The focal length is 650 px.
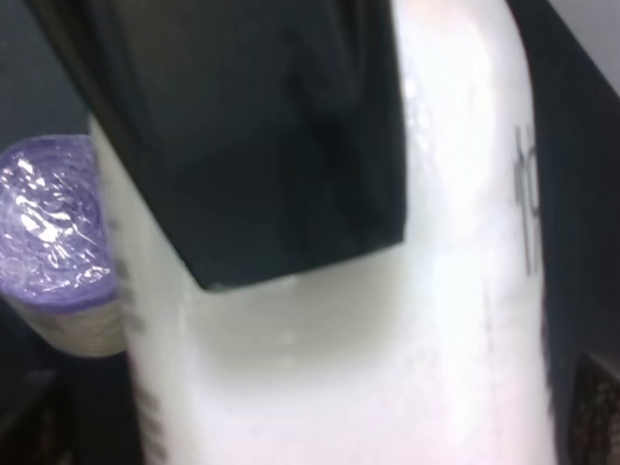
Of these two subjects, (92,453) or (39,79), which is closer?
(92,453)

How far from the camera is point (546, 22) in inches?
18.64

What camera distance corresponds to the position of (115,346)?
0.294m

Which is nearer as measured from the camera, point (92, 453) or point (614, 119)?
point (92, 453)

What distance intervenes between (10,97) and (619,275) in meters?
0.372

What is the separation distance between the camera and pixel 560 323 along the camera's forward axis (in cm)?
39.2

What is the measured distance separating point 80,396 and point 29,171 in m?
0.136

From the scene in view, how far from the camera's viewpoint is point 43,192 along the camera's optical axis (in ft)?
0.707

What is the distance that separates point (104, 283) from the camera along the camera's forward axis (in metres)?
0.213

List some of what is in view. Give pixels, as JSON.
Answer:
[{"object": "bottle", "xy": [438, 288]}]

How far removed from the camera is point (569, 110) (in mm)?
453

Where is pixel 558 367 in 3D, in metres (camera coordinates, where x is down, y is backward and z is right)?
(0.077, -0.382, 0.141)

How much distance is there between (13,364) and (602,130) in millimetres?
390

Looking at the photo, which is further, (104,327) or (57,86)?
(57,86)

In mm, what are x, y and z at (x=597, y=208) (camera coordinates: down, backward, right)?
(-15, -429, 185)

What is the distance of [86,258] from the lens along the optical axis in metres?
0.213

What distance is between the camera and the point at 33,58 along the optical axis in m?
0.368

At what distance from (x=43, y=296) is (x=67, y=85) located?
0.196 metres
